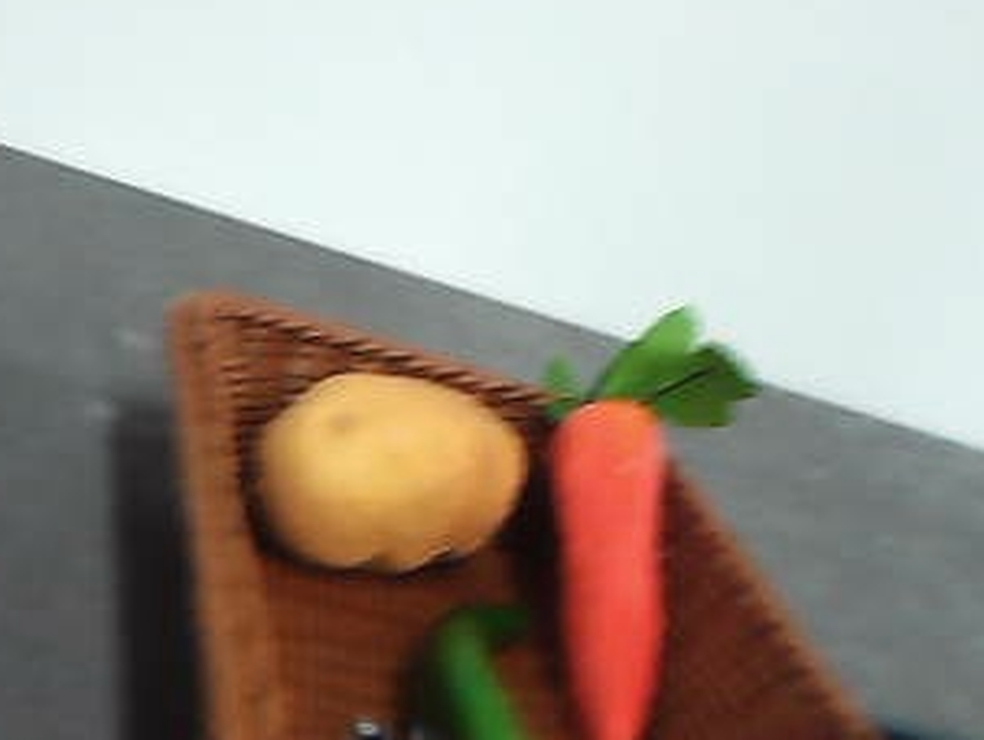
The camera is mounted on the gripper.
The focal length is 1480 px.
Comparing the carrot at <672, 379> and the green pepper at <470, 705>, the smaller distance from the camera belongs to the green pepper.
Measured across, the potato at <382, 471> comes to 6 centimetres.
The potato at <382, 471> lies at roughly 44 centimetres from the camera.
